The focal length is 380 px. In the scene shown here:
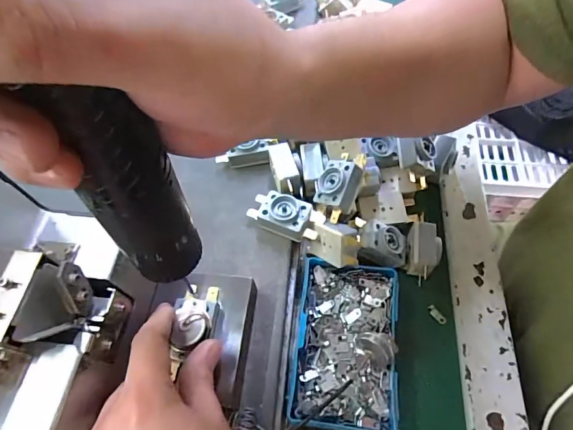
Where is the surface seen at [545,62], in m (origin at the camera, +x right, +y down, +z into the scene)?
(0.157, -0.092, 0.230)

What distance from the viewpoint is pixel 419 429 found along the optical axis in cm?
26.4

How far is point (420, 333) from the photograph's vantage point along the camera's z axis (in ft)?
0.971

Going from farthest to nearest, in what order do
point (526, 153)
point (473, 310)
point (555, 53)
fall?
point (526, 153), point (473, 310), point (555, 53)

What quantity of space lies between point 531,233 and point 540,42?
17.1 cm

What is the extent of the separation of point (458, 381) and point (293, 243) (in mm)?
156

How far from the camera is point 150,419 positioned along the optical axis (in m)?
0.157

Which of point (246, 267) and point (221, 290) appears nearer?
point (221, 290)

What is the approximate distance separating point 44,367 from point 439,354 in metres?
0.259

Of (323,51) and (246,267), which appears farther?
(246,267)

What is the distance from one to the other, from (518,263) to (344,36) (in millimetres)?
281

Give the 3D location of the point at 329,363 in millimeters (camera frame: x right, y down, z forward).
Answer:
(31, 108, 276)

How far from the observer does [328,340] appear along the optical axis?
0.282 metres

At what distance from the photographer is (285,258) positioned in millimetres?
293

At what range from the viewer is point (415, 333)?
0.973 feet

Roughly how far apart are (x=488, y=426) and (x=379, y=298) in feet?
0.354

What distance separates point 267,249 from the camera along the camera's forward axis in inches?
11.72

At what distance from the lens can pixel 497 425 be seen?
0.839 ft

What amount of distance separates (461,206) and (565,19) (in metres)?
0.164

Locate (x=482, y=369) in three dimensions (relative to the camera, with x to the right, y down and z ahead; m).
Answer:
(0.141, 0.112, 0.274)

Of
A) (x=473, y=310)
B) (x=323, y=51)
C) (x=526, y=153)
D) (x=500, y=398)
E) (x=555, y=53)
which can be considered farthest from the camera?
(x=526, y=153)

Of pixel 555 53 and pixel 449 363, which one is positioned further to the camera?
pixel 449 363

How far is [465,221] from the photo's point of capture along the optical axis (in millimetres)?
335
